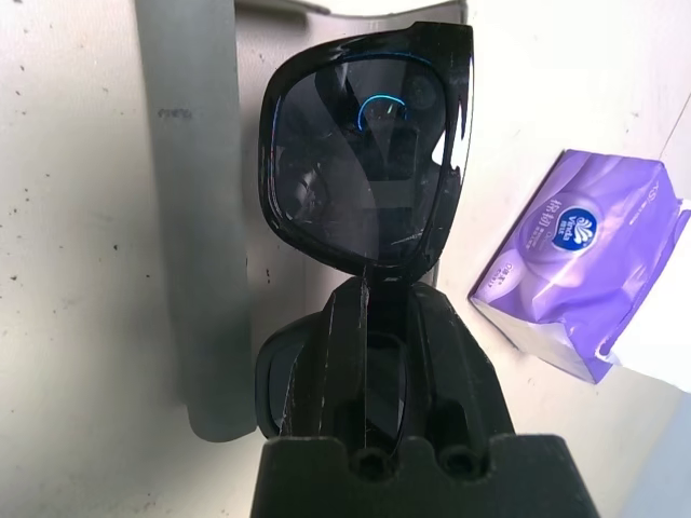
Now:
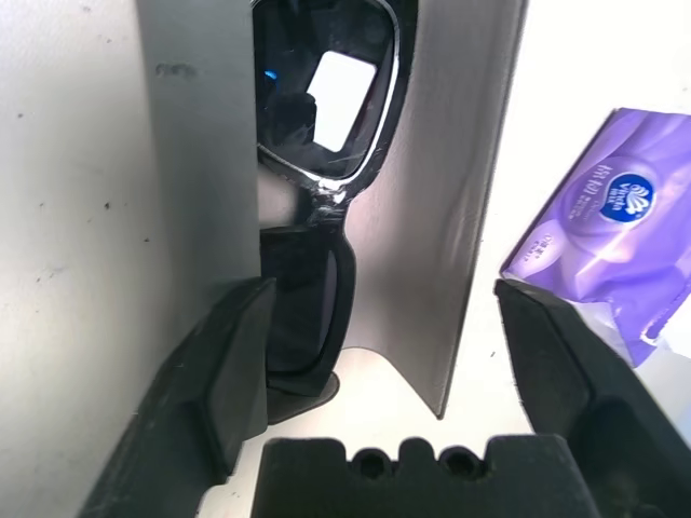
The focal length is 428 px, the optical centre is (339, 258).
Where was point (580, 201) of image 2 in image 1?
[535, 232]
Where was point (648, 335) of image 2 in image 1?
[601, 352]
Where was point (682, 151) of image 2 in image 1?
[619, 188]
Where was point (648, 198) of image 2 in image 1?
[592, 229]
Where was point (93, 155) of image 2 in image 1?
[105, 205]
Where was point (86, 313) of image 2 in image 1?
[94, 340]
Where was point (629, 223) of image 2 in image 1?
[577, 252]
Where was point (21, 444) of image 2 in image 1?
[31, 460]
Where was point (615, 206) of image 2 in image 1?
[565, 237]
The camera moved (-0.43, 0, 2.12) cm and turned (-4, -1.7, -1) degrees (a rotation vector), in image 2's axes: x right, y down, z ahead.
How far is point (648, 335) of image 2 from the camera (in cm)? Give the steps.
In image 1: (601, 352)
Lens distortion: small
Without the rotation = (601, 352) rotated by (4, 1.7, 1) degrees = (614, 327)
Shift in x = 614 − 648 = -34 px
Pixels from centre = 614 − 339 = 275 px
Depth = (focal length × move right − pixels from centre × move ahead) / shift = (428 × (-0.43) − 275 × 2.12) / (-34) = (-184.04 − 583) / (-34) = -767.04 / (-34) = 22.6 cm
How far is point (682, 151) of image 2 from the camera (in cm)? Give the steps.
In image 1: (619, 188)
Lens distortion: small
Without the rotation = (619, 188) rotated by (4, 1.7, 1) degrees = (643, 160)
Shift in x = 643 − 682 = -39 px
Pixels from centre = 643 − 339 = 304 px
Depth = (focal length × move right − pixels from centre × move ahead) / shift = (428 × (-0.43) − 304 × 2.12) / (-39) = (-184.04 − 644.48) / (-39) = -828.52 / (-39) = 21.2 cm
